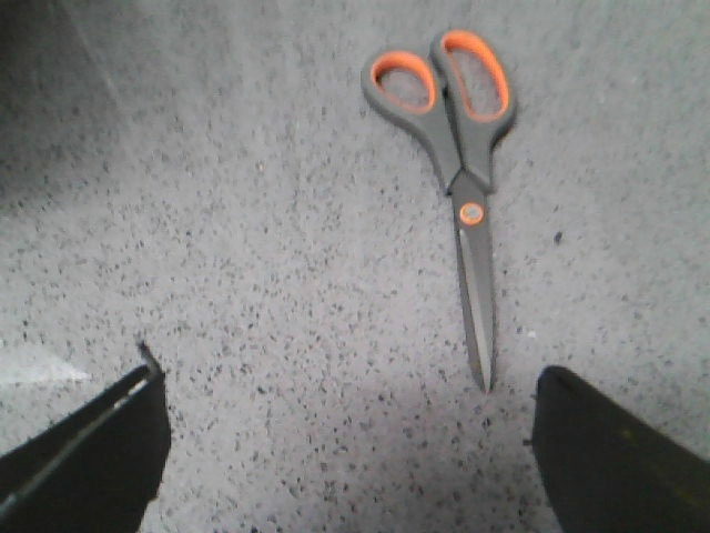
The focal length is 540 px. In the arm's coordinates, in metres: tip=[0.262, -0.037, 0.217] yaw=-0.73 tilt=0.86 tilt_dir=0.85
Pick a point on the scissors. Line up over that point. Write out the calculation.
Scissors: pixel (457, 136)
Spot straight below the gripper: (367, 468)
Offset right in the picture: about 0.052 m
Offset up in the picture: about 0.154 m
Picture right, in the arm's axes = (cos(yaw), sin(yaw)) = (cos(-0.73), sin(-0.73)) = (0.745, -0.667)
Picture up, in the arm's axes = (-sin(yaw), cos(yaw)) = (0.667, 0.745)
Move = offset right * picture right + offset up * picture up = 0.052 * (0.745, -0.667) + 0.154 * (0.667, 0.745) = (0.141, 0.080) m
Target = tip + move = (0.262, -0.037) + (0.141, 0.080) = (0.403, 0.043) m
Length of the move = sqrt(0.141^2 + 0.080^2) = 0.162 m
Lined up already (within 0.02 m)? 0.162 >= 0.02, so no
